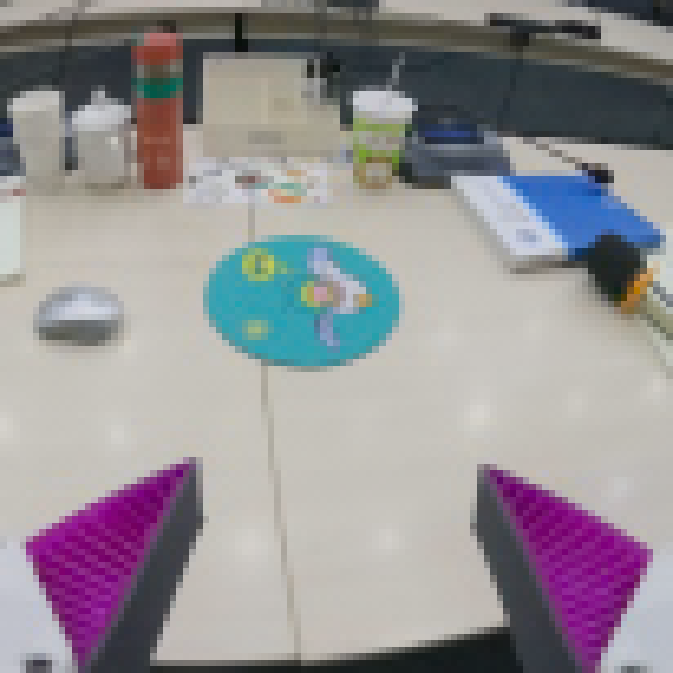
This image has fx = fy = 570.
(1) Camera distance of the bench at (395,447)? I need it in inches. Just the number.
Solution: 20.3
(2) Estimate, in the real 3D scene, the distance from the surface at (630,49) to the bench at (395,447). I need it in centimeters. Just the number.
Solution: 218.4
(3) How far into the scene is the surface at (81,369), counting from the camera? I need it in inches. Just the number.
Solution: 21.1
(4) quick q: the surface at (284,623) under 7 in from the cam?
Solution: no
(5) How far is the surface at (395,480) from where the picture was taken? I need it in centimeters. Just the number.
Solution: 49.1
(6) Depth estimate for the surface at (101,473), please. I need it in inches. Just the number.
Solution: 18.1
